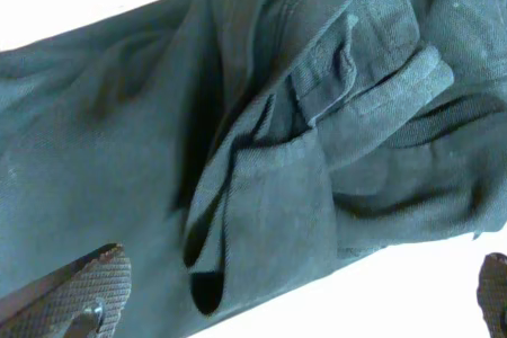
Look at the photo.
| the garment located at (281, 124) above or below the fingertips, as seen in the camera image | Above |
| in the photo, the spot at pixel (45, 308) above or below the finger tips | Below |
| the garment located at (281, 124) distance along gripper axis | 0.090 m |
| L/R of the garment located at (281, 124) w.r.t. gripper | Left |
